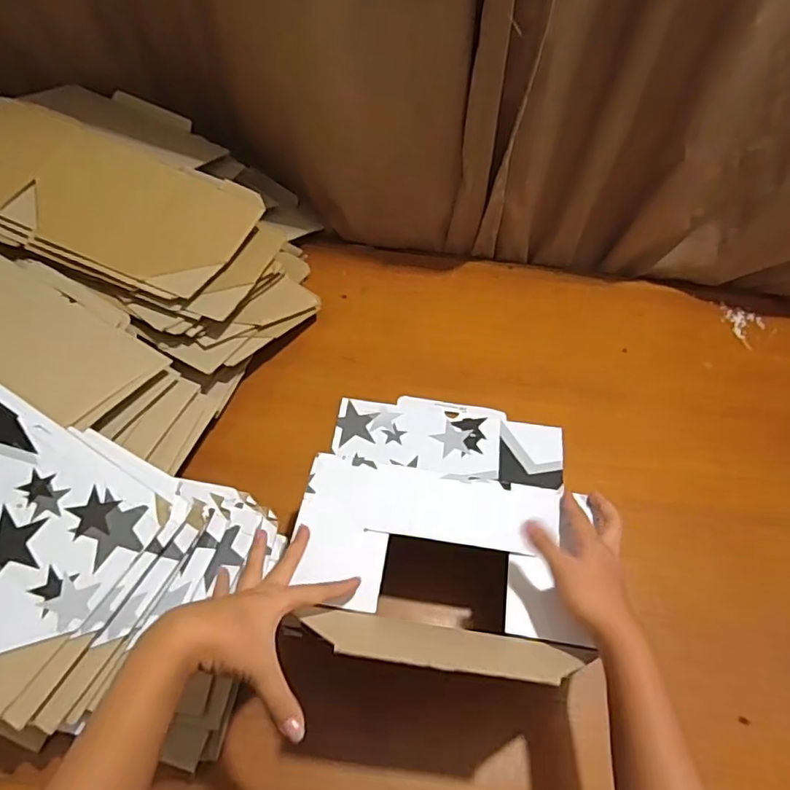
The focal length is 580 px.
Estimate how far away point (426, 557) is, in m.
0.539
